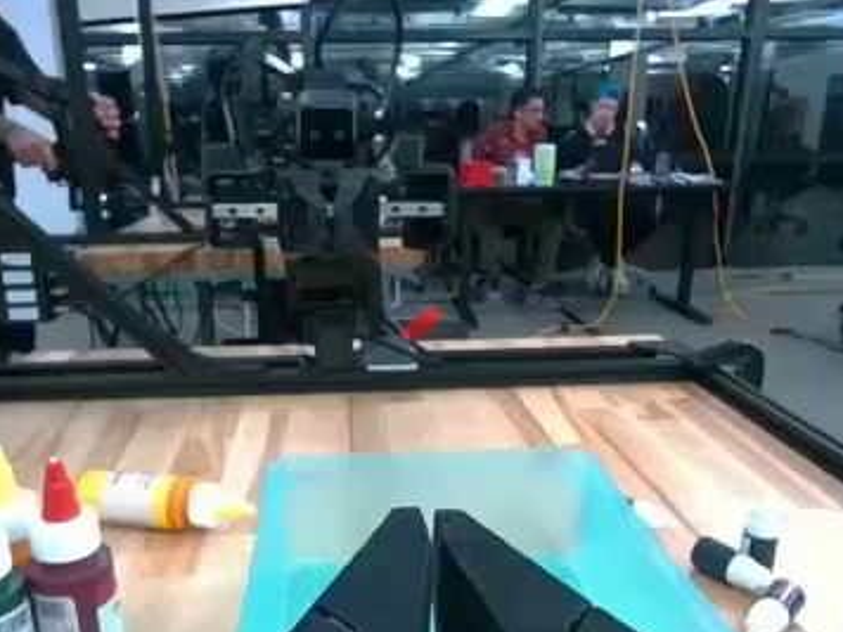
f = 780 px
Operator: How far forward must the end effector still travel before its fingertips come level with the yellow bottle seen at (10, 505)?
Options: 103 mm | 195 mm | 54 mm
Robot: 195 mm
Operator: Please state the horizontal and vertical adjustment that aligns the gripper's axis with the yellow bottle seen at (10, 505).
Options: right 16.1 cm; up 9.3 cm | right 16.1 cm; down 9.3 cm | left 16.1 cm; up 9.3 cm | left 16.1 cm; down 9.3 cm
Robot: left 16.1 cm; down 9.3 cm
